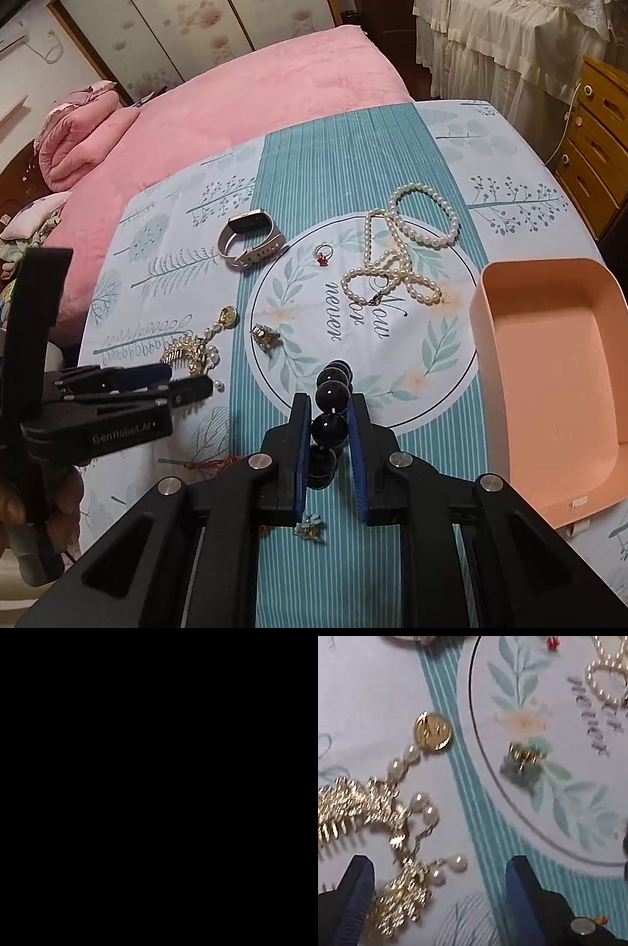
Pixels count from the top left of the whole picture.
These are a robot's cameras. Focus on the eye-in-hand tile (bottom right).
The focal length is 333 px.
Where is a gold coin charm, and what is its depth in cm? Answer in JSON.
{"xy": [433, 730], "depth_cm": 16.3}
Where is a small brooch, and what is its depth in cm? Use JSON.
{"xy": [523, 759], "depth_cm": 16.2}
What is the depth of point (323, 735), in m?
0.157
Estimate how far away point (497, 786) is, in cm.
16.8
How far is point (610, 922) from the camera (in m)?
0.165
